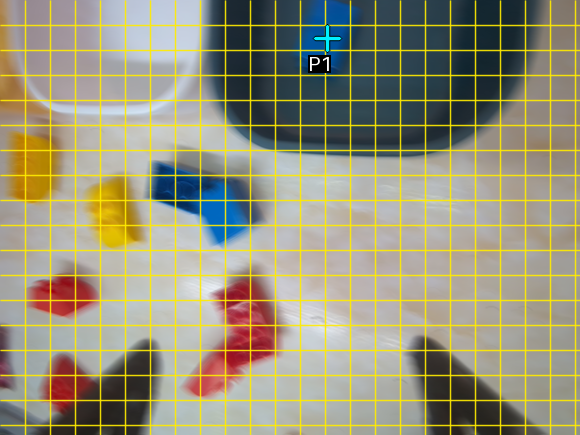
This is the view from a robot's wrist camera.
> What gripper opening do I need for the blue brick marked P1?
0.032 m.
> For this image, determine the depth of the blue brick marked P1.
0.184 m.
